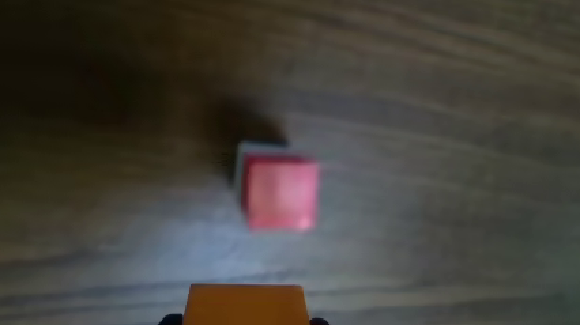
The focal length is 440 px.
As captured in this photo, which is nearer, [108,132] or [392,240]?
[108,132]

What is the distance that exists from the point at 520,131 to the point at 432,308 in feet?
0.345

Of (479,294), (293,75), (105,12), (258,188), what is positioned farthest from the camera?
(479,294)

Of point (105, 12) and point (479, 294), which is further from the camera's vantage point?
point (479, 294)

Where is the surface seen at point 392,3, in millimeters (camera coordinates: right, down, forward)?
(48, -75, 219)

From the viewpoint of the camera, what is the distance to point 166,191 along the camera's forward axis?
206 millimetres

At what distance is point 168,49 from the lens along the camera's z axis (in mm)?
197

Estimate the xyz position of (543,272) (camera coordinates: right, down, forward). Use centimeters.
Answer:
(14.2, 6.2, 26.3)

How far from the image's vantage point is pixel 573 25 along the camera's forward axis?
9.57 inches

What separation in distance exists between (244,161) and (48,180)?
0.304 feet

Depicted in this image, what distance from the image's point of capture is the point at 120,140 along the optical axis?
197 millimetres

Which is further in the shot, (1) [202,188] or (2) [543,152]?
(2) [543,152]

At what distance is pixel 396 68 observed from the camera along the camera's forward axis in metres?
0.224

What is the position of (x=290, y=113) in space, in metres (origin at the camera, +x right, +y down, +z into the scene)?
(0.000, -0.023, 0.215)

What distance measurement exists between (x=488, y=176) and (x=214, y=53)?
156 millimetres

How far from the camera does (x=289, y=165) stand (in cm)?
15.9

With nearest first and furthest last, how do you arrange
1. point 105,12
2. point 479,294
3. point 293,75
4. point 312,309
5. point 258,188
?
point 258,188
point 105,12
point 293,75
point 312,309
point 479,294

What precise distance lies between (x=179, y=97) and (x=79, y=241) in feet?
0.274

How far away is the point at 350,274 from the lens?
0.771 feet

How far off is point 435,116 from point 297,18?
0.085m

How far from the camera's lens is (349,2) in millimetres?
214

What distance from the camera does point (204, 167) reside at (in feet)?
0.684

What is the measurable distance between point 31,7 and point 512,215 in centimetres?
26.0
